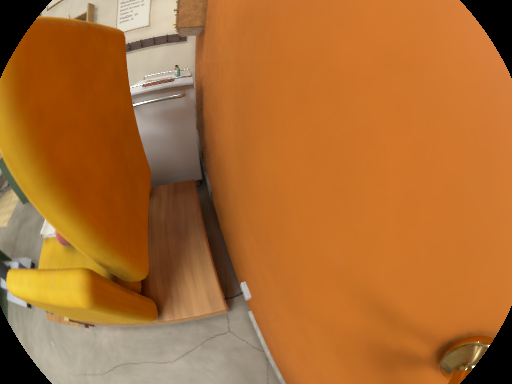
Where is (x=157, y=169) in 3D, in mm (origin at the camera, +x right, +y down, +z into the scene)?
(-742, -169, 1115)

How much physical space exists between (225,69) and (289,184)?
1.200 feet

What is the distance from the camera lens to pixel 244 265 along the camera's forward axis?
60.0 cm

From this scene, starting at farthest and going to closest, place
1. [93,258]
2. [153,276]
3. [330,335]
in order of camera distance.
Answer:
[153,276]
[93,258]
[330,335]

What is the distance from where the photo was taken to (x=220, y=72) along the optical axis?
40.5 centimetres

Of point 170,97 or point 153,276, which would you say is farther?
point 170,97

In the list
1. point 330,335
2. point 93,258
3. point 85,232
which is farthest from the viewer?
point 93,258

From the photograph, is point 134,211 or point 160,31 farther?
point 160,31

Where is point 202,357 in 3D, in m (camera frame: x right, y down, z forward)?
(-0.296, 0.915, 0.577)

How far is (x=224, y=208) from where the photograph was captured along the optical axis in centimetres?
77.6

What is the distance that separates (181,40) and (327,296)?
2.141 meters

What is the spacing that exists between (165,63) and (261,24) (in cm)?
188.4

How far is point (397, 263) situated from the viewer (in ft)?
0.249

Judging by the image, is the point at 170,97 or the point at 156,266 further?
the point at 170,97

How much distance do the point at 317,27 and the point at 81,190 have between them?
1.343ft

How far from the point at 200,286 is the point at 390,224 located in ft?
2.501

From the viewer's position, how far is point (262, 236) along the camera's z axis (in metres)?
0.327

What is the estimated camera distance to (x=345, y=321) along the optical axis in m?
0.123

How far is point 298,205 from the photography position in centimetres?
18.5

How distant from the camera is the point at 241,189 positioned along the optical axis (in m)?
0.409

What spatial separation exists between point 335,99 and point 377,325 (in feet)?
0.618

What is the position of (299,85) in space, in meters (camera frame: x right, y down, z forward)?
(0.041, -0.101, 0.135)

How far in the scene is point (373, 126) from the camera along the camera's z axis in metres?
0.081
